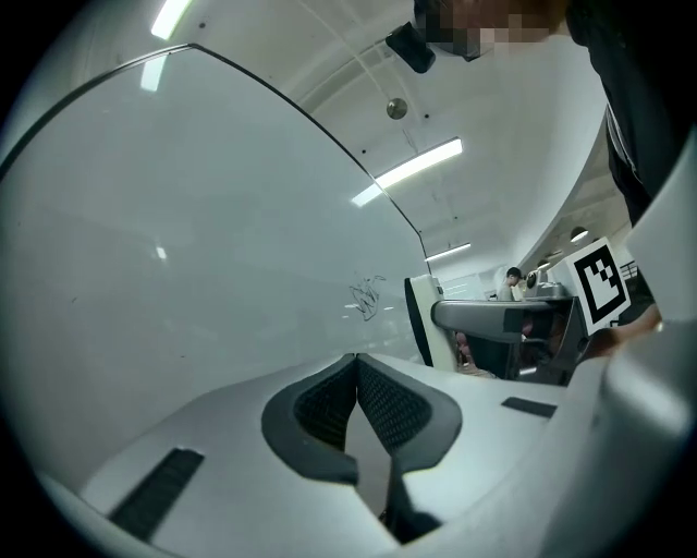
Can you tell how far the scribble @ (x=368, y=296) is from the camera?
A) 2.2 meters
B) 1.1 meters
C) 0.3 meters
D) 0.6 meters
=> C
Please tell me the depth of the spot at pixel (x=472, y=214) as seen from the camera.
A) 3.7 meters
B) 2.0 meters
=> A
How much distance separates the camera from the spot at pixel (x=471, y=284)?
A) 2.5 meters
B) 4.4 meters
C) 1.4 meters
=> B
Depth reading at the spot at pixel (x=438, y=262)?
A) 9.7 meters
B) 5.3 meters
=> B
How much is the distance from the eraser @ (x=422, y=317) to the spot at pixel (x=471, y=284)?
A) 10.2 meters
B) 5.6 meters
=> B
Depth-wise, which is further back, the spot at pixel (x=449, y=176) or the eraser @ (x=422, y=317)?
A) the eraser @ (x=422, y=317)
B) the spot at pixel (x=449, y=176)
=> B
